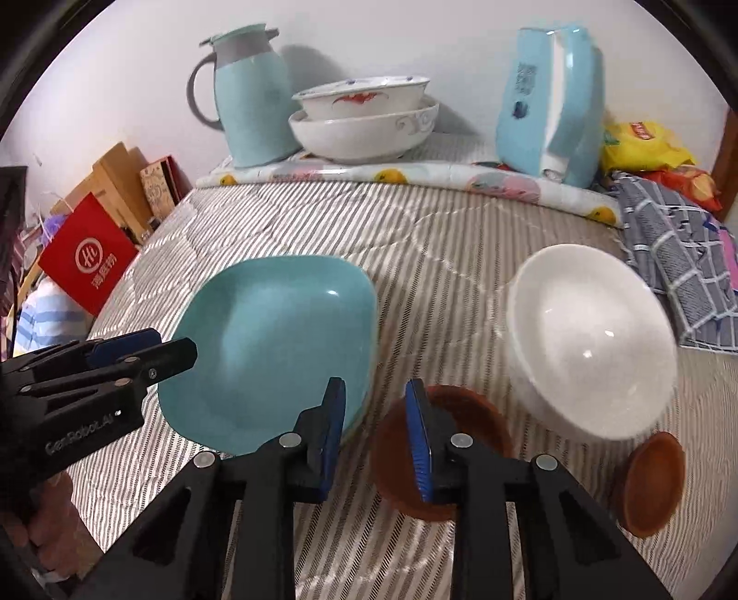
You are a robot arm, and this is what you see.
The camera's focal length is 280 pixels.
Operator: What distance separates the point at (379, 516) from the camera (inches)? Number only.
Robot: 5.2
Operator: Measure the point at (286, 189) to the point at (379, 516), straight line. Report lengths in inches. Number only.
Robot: 14.0
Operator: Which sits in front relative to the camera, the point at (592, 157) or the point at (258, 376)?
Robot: point at (258, 376)
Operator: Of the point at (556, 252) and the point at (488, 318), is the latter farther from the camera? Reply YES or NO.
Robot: YES
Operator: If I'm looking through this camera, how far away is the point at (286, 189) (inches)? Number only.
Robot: 12.8
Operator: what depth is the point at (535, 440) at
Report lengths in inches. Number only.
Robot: 5.7
